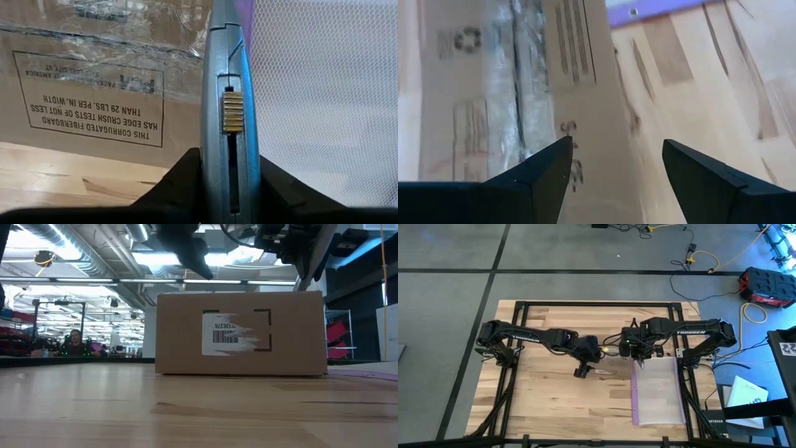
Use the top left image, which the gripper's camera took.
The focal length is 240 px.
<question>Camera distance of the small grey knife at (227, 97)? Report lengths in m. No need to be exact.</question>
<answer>Around 0.08 m.</answer>
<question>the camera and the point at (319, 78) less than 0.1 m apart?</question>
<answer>No</answer>
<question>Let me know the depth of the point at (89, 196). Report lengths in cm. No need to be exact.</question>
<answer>Depth: 39 cm.</answer>
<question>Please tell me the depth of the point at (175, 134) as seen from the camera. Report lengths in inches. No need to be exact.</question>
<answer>It's roughly 6 in from the lens.</answer>
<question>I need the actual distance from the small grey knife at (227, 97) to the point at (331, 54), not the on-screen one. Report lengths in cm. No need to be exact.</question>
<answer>Somewhere around 20 cm.</answer>
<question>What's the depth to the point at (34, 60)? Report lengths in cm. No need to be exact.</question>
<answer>The camera is 15 cm from the point at (34, 60).</answer>
